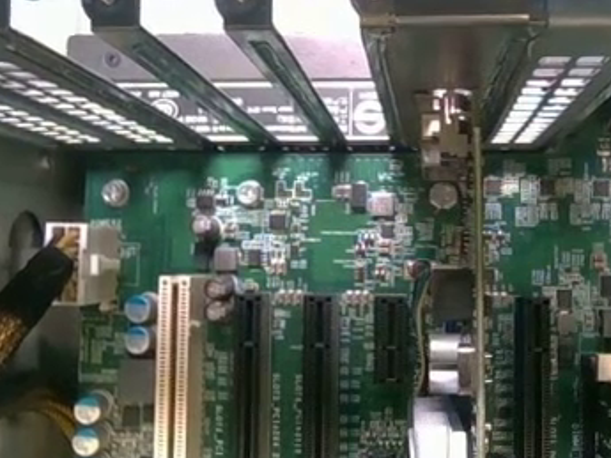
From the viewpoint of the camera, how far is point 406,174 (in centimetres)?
20.9

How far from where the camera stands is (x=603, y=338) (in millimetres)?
196

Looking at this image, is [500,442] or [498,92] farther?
[500,442]

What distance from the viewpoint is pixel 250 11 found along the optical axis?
10.5 centimetres

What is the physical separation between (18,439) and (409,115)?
0.140 m

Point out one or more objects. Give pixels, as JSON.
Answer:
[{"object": "gpu", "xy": [479, 310]}]

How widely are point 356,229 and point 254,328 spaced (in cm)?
4.2

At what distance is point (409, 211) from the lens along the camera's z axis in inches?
8.19

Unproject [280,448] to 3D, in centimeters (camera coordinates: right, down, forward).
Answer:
(-0.7, 6.5, 21.1)

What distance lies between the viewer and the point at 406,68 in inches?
4.87

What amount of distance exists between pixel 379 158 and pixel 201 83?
80 millimetres

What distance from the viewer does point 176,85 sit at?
0.472 feet

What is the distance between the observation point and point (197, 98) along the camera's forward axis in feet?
0.509

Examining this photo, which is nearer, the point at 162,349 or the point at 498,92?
the point at 498,92

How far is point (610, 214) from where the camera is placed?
0.197 meters

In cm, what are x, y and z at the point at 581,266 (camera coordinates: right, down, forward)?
(8.2, 1.1, 19.8)

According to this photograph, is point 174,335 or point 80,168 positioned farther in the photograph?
point 80,168

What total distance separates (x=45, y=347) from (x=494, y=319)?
130 millimetres
